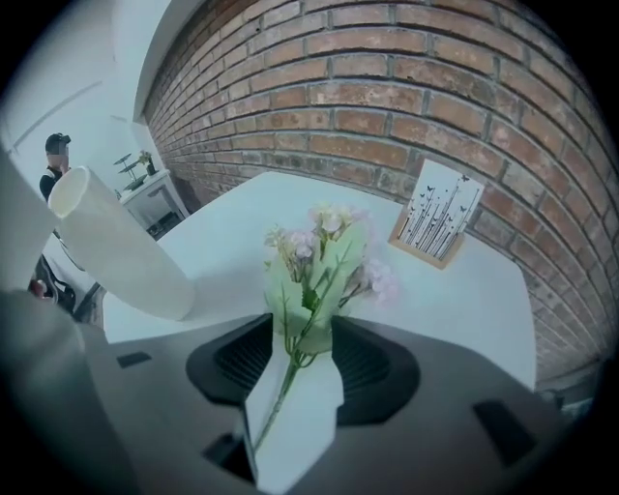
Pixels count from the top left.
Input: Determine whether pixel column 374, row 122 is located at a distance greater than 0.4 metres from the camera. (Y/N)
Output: N
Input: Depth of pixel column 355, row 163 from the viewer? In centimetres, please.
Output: 30.4
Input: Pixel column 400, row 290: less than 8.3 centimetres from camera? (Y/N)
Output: N
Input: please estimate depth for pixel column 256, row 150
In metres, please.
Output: 0.434
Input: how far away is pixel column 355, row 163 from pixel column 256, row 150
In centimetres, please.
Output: 33.8
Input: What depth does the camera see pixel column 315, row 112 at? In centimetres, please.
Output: 26.5
